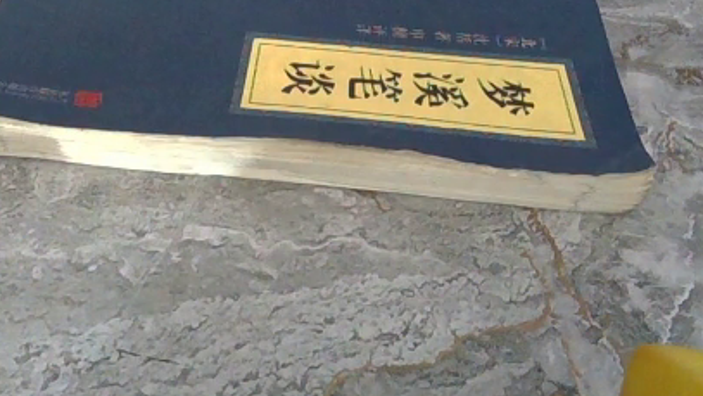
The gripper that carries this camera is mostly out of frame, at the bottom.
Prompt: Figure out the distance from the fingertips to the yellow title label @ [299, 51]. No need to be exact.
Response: about 5 inches

